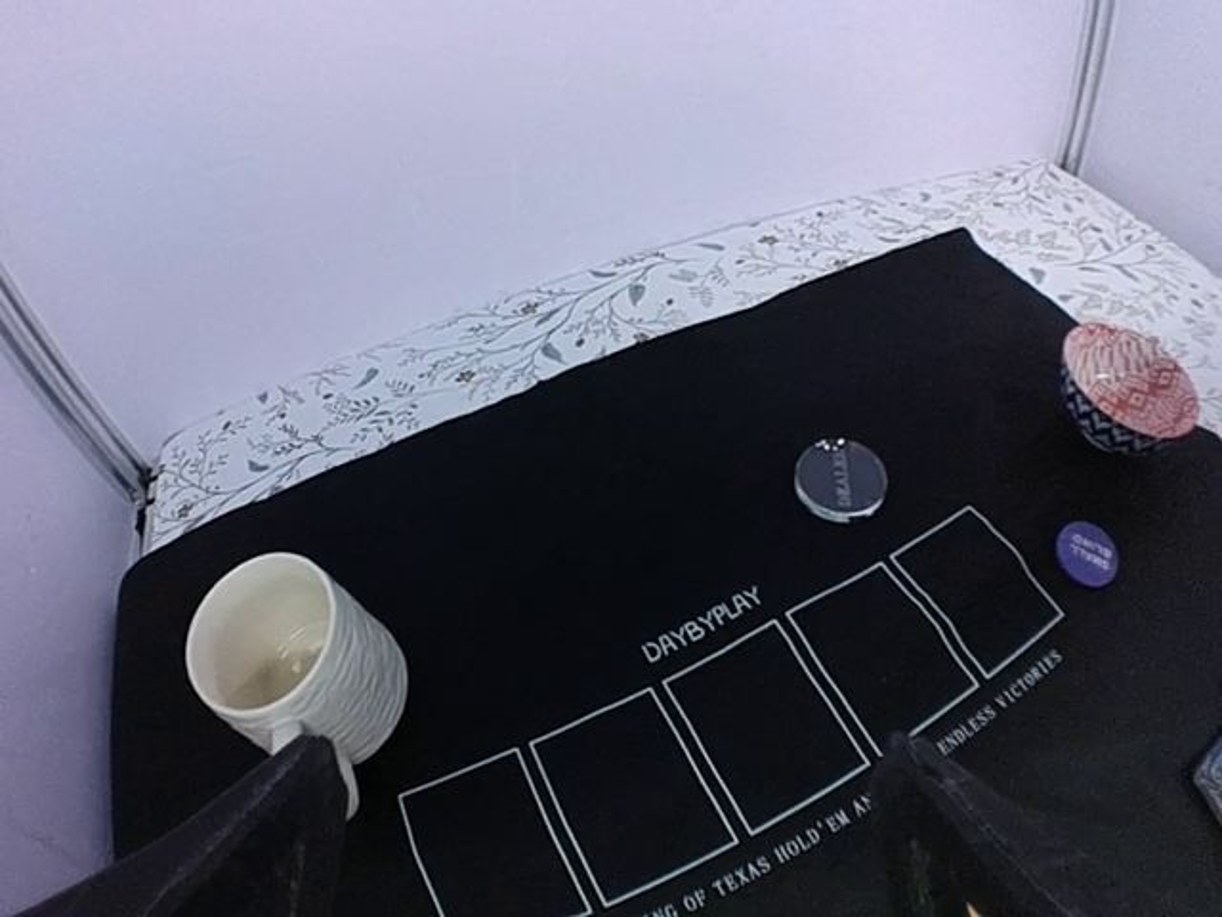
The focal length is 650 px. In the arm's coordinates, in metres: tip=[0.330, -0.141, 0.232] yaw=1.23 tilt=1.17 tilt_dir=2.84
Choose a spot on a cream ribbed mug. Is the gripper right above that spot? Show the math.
Cream ribbed mug: at (291, 660)
Going straight down, the gripper lands at: (651, 875)
Gap right in the image ≈ -0.204 m
Gap up in the image ≈ 0.108 m
Image right, in the arm's axes = (cos(yaw), sin(yaw)) = (cos(1.23), sin(1.23)) = (0.334, 0.942)
Image up, in the arm's axes = (-sin(yaw), cos(yaw)) = (-0.942, 0.334)
Move = gap right × image right + gap up × image up = -0.204 × (0.334, 0.942) + 0.108 × (-0.942, 0.334) = (-0.170, -0.156) m
New position = tip + move = (0.330, -0.141) + (-0.170, -0.156) = (0.160, -0.297) m
Distance to move = √((-0.170)² + (-0.156)²) = 0.231 m
Lined up (within 0.02 m)? 0.231 ≥ 0.02, so no
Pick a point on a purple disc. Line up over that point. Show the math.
Purple disc: at (1089, 554)
Going straight down, the gripper lands at: (651, 875)
Gap right in the image ≈ 0.286 m
Gap up in the image ≈ 0.145 m
Image right, in the arm's axes = (cos(yaw), sin(yaw)) = (cos(1.23), sin(1.23)) = (0.334, 0.942)
Image up, in the arm's axes = (-sin(yaw), cos(yaw)) = (-0.942, 0.334)
Move = gap right × image right + gap up × image up = 0.286 × (0.334, 0.942) + 0.145 × (-0.942, 0.334) = (-0.041, 0.318) m
New position = tip + move = (0.330, -0.141) + (-0.041, 0.318) = (0.289, 0.177) m
Distance to move = √((-0.041)² + 0.318²) = 0.321 m
Lined up before the move (within 0.02 m)? 0.321 ≥ 0.02, so no
